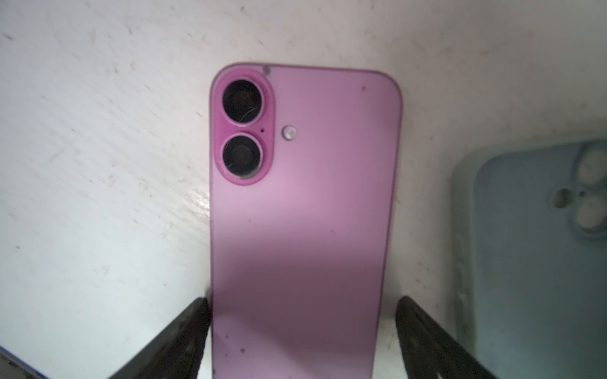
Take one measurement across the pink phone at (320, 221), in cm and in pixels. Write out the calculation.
Physical span ≈ 7.5 cm
Opposite edges: (211, 221), (389, 221)
Span in pixels = 389 − 211 = 178 px
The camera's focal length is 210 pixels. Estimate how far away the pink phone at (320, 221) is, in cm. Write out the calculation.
Depth = focal length × physical span ÷ span in pixels = 210 × 7.5 ÷ 178 = 8.8 cm
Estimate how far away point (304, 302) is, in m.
0.095
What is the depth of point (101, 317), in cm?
9.6
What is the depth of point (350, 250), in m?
0.092
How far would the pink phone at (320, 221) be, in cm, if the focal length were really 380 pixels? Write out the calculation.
Depth = focal length × physical span ÷ span in pixels = 380 × 7.5 ÷ 178 = 16.0 cm
